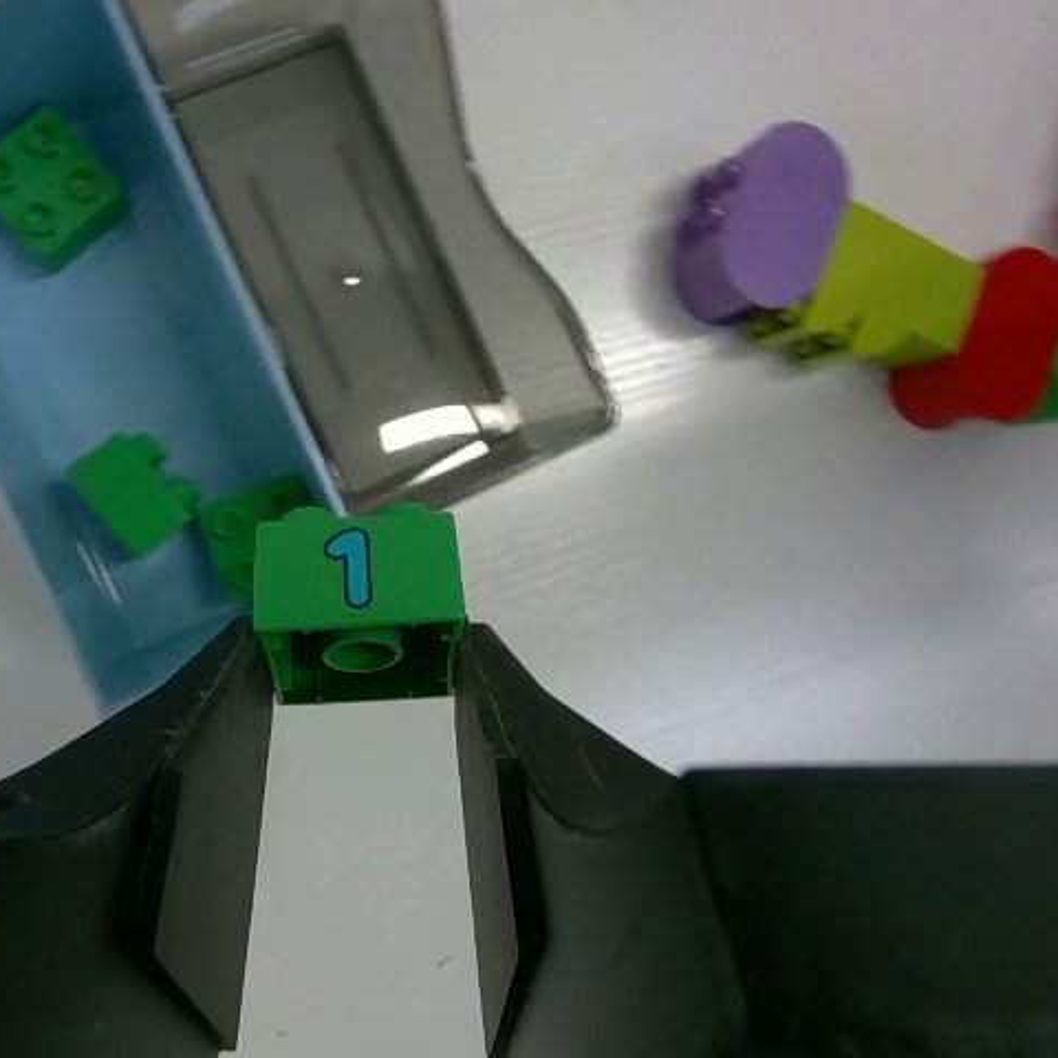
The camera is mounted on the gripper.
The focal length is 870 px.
Suppose the arm on whichever side of the frame is closer handles the green brick near 347,638. Is that the left-side arm? yes
On a slide of this picture viewed from its reverse side, which way from the purple brick near 759,225 is the green brick near 347,638, left or right? right
If this photo were printed and then turned round through a full circle, which side would the purple brick near 759,225 be on, right or left? right
For a time-of-flight sensor at the lens, would the green brick near 347,638 or the purple brick near 759,225 return its echo later? Answer the green brick near 347,638 or the purple brick near 759,225. the purple brick
